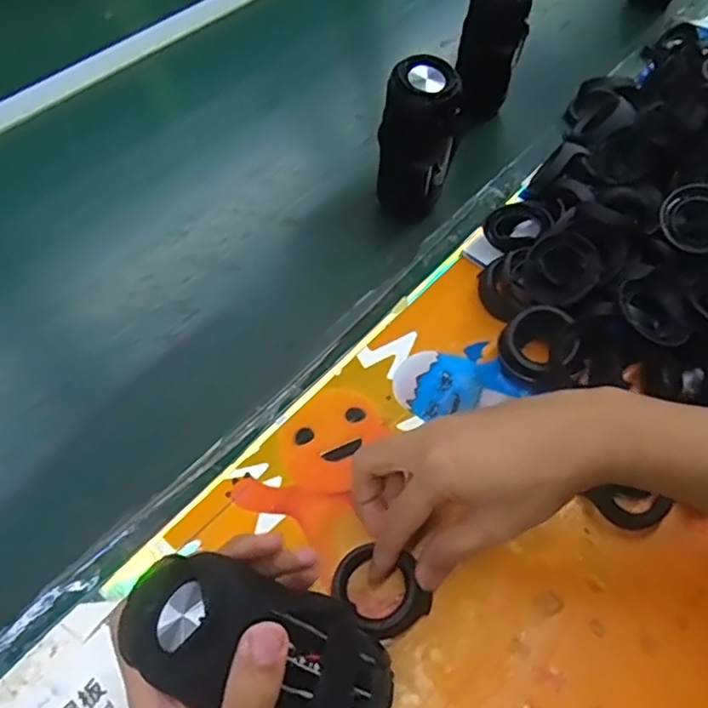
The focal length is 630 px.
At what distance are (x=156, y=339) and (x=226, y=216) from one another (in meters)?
0.173

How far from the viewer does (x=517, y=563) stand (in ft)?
1.459

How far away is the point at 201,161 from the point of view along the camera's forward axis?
0.809 metres

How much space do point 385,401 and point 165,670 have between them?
27.3 cm

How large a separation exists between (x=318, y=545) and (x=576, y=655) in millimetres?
183

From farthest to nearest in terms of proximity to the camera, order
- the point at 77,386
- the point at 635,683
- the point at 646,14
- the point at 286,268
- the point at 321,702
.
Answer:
the point at 646,14 > the point at 286,268 > the point at 77,386 > the point at 635,683 > the point at 321,702

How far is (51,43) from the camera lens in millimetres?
940

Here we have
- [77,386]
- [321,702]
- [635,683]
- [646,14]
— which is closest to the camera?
[321,702]

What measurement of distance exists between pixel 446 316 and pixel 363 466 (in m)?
0.201

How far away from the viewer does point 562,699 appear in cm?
39.5

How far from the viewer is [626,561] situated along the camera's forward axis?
443 mm

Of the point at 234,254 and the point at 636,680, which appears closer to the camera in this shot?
the point at 636,680

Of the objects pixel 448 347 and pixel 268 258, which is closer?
pixel 448 347

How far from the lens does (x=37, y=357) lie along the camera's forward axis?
56.8 cm

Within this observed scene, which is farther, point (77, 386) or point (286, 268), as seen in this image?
point (286, 268)

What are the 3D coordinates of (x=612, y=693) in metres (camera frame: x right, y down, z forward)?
(0.162, 0.213, 0.396)

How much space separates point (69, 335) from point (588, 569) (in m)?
0.477

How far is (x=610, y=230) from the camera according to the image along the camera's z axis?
51.9cm

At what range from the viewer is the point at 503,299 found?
0.547 m

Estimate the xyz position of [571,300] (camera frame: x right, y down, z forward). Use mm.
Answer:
(174, -43, 507)

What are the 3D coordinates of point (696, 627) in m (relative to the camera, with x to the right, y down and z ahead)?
(0.226, 0.181, 0.417)

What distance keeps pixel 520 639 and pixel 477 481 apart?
0.127 metres

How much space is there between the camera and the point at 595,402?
37.1cm
